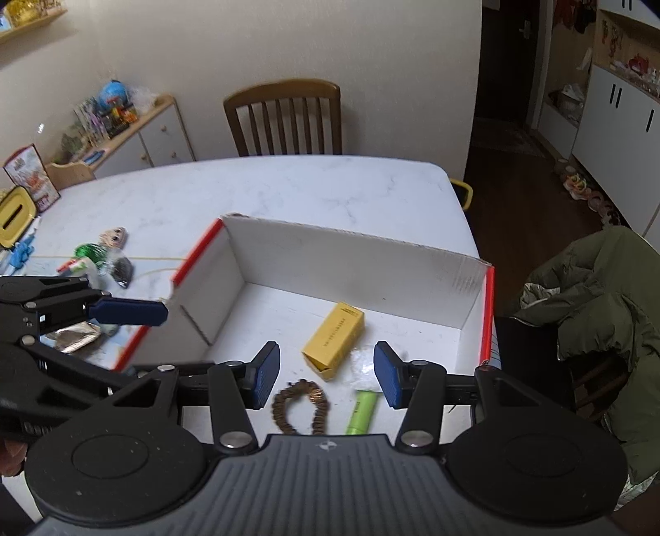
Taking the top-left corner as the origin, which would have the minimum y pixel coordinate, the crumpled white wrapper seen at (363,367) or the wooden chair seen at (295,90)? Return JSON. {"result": "the wooden chair"}
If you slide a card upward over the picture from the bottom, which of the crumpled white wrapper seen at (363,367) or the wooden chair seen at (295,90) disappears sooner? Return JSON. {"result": "the crumpled white wrapper"}
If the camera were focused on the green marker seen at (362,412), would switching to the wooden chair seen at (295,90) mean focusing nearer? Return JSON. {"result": "no"}
